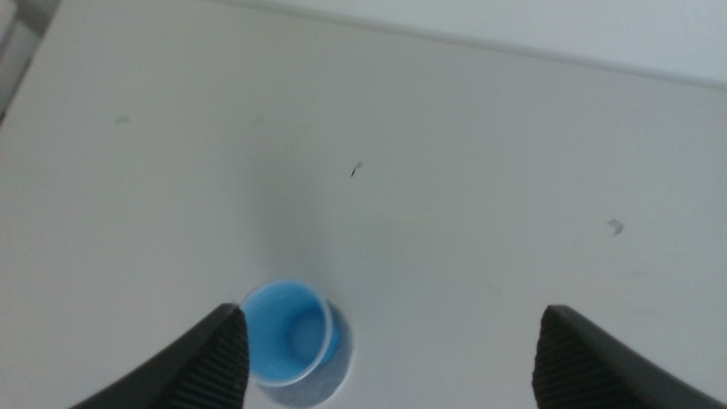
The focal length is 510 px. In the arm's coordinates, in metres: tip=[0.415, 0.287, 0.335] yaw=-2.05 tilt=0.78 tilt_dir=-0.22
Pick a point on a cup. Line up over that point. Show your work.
Cup: at (293, 331)
Spot straight below the gripper: (469, 397)
Error right in the picture ≈ -0.134 m
Error up in the picture ≈ 0.048 m
Picture right, in the arm's axes = (cos(yaw), sin(yaw)) = (cos(-2.05), sin(-2.05)) = (-0.461, -0.887)
Picture up, in the arm's axes = (-sin(yaw), cos(yaw)) = (0.887, -0.461)
Move = error right * picture right + error up * picture up = -0.134 * (-0.461, -0.887) + 0.048 * (0.887, -0.461) = (0.104, 0.097) m
New position = tip + move = (0.415, 0.287) + (0.104, 0.097) = (0.519, 0.384) m
Length of the move = sqrt(0.104^2 + 0.097^2) = 0.142 m
Lined up to begin with (within 0.02 m)? 0.142 >= 0.02, so no
